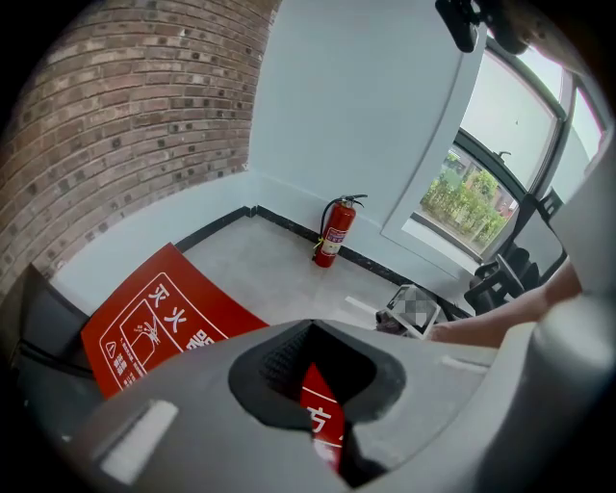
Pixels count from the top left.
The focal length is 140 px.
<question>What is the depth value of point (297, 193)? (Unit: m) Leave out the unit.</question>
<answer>0.928</answer>
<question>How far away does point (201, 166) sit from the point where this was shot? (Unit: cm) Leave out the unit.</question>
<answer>65.4</answer>
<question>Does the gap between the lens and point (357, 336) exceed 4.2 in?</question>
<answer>Nope</answer>
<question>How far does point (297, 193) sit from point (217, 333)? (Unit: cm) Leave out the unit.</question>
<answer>93.3</answer>
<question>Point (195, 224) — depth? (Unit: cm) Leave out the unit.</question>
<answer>76.2</answer>
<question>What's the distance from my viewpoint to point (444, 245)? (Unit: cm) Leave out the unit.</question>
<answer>79.9</answer>
